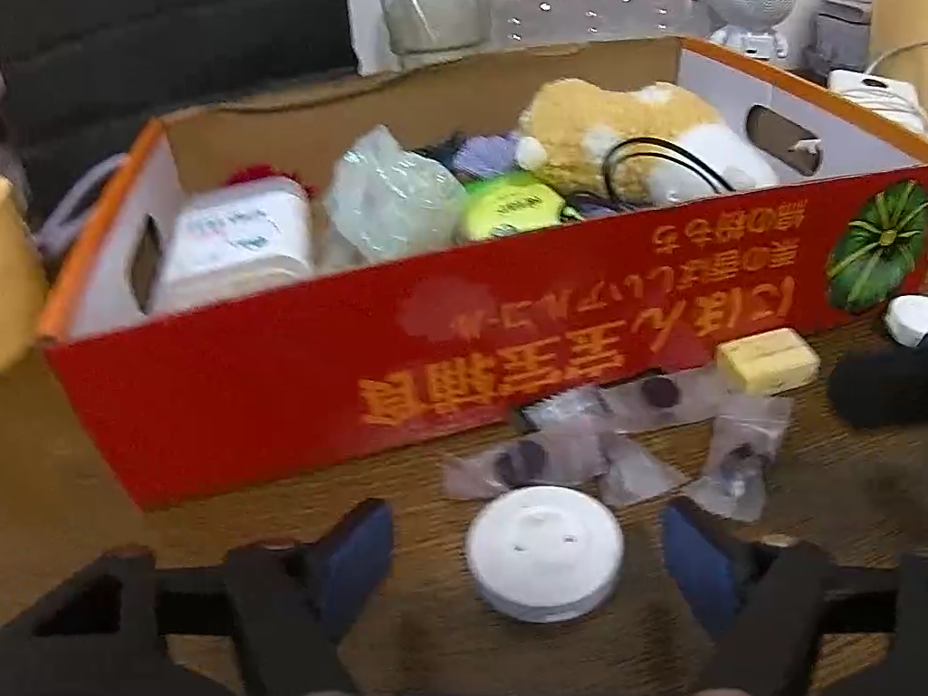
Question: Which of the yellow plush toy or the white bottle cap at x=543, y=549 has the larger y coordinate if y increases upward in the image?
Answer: the yellow plush toy

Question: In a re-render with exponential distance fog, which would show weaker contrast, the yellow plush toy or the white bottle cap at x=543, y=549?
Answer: the yellow plush toy

